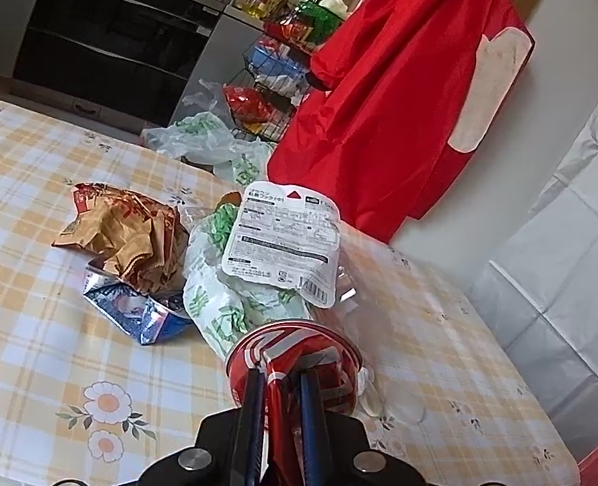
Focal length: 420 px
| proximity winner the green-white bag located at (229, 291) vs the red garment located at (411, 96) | green-white bag |
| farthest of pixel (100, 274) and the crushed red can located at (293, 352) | pixel (100, 274) |
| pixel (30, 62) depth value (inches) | 63.7 |
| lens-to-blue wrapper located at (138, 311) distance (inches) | 14.2 |
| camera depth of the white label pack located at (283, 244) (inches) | 15.5 |
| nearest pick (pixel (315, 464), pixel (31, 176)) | pixel (315, 464) |
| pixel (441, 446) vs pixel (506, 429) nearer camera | pixel (441, 446) |
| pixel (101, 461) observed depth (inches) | 9.2 |
